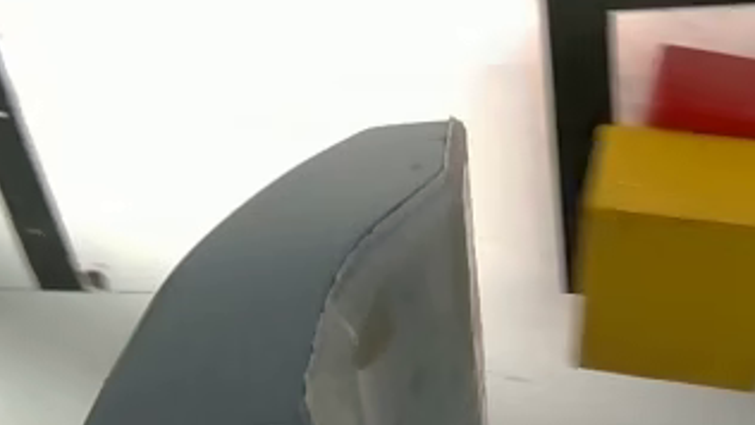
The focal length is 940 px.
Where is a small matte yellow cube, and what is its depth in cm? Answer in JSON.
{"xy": [689, 216], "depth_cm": 17.9}
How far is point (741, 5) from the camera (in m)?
0.234
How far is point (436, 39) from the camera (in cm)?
25.6
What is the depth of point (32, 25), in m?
0.280
